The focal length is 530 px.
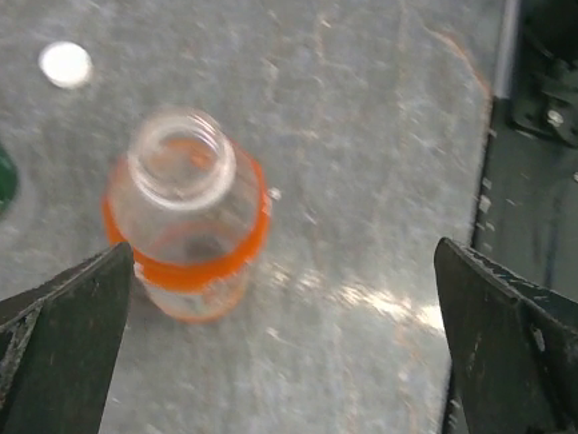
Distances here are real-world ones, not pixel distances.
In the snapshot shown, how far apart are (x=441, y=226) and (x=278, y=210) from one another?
4.88 inches

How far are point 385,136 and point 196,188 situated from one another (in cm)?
27.7

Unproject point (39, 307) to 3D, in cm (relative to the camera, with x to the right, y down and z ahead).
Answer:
(-4.6, 1.7, 9.7)

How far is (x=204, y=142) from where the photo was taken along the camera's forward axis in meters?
0.161

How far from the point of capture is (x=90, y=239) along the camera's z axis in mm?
355

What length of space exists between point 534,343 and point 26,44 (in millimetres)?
410

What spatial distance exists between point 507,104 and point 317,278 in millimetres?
222

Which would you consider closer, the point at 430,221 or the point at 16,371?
the point at 16,371

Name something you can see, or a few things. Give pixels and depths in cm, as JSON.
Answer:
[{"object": "loose white cap", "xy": [64, 64], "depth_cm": 37.9}]

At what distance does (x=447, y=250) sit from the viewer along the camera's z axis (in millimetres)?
144

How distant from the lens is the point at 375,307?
14.59 inches

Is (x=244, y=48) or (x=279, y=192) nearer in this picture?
(x=279, y=192)

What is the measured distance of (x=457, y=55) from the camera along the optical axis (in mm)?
442

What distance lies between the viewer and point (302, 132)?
40.0cm

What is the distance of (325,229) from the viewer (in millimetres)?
381

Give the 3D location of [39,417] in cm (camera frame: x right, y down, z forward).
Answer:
(-4.5, 3.6, 9.6)

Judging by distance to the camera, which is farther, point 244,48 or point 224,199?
point 244,48

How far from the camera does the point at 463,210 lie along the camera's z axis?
402mm
